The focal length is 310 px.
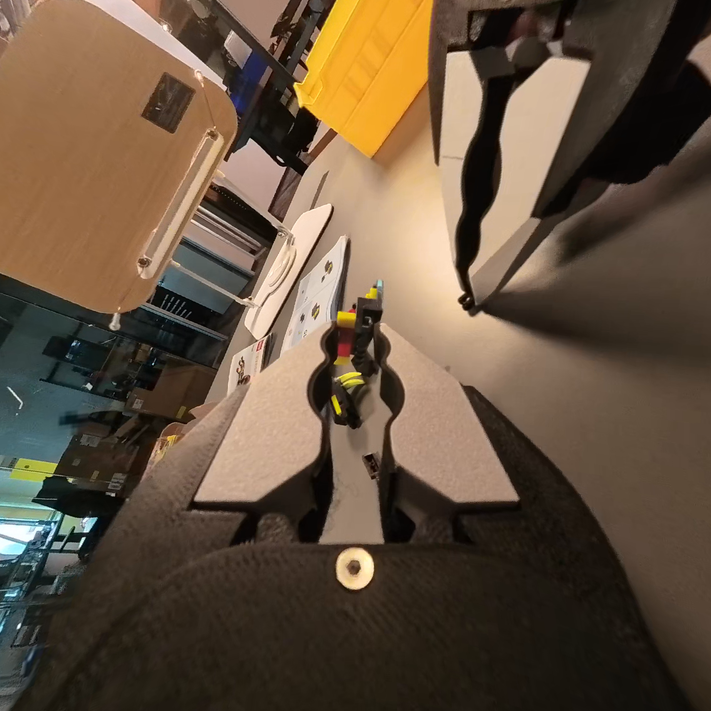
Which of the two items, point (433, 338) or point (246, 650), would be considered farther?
point (433, 338)

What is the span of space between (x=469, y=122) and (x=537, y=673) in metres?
0.16

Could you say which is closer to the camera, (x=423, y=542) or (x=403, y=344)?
(x=423, y=542)

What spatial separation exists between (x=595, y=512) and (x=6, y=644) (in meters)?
4.82

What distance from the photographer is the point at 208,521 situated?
0.198 ft

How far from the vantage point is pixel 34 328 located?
157.78 inches

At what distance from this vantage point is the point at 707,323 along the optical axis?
99 millimetres

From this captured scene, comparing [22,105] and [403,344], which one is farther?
[22,105]

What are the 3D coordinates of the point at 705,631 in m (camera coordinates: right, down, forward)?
(0.088, 0.069, 0.076)

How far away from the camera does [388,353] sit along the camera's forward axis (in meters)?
0.11

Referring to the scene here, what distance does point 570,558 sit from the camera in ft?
0.18

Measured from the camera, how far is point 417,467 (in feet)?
0.23

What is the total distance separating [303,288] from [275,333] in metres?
0.07

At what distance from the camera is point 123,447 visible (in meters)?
2.35

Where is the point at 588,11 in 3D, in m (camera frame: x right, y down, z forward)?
(0.058, -0.086, 0.077)

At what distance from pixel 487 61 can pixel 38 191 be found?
496 millimetres

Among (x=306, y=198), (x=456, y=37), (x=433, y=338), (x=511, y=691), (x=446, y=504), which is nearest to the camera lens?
(x=511, y=691)

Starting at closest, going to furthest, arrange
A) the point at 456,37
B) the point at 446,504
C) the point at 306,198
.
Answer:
the point at 446,504, the point at 456,37, the point at 306,198

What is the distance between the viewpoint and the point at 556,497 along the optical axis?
2.54 inches

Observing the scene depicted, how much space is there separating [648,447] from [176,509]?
0.441 feet

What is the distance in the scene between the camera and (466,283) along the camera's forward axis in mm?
170

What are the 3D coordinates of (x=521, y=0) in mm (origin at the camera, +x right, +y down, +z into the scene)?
(47, -100, 88)

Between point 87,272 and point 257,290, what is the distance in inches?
10.58
